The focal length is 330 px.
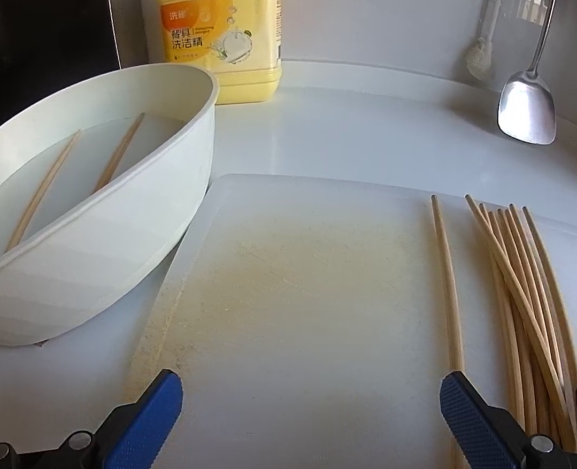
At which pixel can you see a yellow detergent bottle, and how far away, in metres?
(221, 15), 0.291 metres

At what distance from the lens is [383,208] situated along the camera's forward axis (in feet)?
0.691

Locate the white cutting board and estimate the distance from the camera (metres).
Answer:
(312,271), 0.172 metres

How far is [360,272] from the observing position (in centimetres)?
17.1

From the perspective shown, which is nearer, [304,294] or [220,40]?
[304,294]

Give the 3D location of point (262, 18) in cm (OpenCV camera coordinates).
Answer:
(-3.1, -23.4, 29.8)

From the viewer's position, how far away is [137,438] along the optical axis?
68mm

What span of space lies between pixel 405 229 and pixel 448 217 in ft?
0.125

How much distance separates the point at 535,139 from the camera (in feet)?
1.073

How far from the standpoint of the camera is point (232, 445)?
10.9cm

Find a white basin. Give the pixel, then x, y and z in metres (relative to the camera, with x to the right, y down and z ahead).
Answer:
[98,256], at (-0.087, 0.007, 0.132)

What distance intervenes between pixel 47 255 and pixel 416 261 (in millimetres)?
185

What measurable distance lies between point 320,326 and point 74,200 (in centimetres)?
20.2

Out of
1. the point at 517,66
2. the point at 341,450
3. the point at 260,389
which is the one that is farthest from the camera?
the point at 517,66

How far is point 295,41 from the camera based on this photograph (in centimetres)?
38.7

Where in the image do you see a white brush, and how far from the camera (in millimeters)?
(480,52), 336 millimeters

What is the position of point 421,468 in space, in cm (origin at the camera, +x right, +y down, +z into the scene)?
(5.2, 9.1, 9.7)

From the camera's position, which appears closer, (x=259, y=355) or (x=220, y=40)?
(x=259, y=355)

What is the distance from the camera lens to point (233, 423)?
0.378ft

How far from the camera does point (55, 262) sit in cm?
11.4

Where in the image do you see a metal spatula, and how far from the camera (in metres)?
[529, 106], 0.309 metres

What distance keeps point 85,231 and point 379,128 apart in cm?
29.1
